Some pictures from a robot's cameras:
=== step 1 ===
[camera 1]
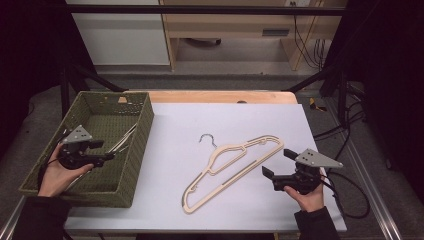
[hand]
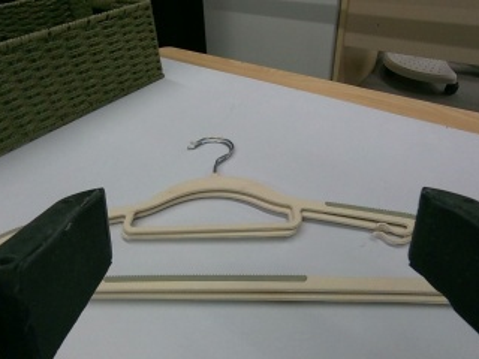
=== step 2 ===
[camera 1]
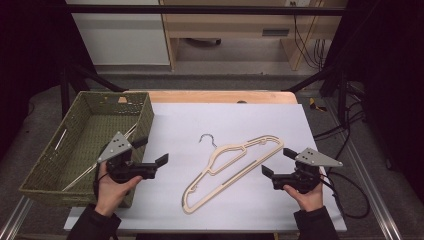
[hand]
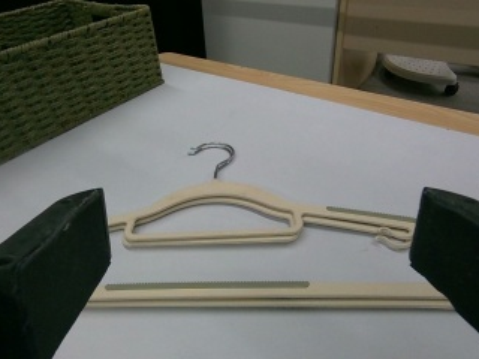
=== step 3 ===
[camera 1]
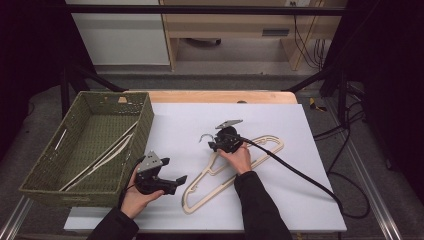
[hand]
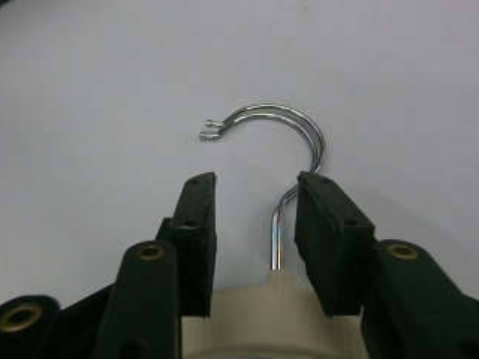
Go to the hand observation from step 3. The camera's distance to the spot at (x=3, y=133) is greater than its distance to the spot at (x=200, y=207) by 0.083m.
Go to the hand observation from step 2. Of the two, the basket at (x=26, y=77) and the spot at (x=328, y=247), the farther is the basket at (x=26, y=77).
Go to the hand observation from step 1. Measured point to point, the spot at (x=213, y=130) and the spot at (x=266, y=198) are 0.150m apart.
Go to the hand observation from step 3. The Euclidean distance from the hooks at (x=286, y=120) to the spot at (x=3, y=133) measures 0.144m.
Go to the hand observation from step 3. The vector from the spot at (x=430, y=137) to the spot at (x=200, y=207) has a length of 0.111m.
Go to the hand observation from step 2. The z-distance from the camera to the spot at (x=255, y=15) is 1.556m.
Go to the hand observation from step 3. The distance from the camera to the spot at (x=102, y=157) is 0.150m.
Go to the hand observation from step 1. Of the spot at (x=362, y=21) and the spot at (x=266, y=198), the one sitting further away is the spot at (x=362, y=21).
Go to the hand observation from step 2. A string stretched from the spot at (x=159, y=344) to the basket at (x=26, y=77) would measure 0.356m.
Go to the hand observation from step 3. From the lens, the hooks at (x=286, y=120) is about 0.150m away.
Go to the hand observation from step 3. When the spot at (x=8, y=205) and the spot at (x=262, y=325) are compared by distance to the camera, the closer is the spot at (x=262, y=325).
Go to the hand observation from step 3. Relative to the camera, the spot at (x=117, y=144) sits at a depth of 0.153m.
